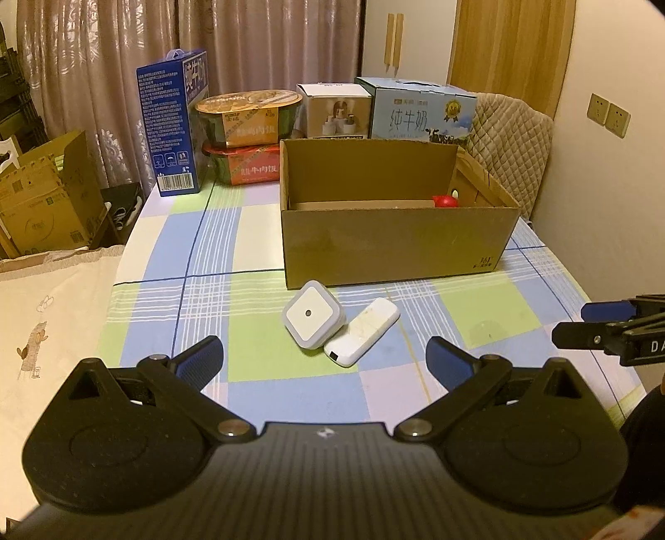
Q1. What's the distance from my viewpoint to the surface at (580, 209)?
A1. 0.780 meters.

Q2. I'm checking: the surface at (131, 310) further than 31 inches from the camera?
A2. Nope.

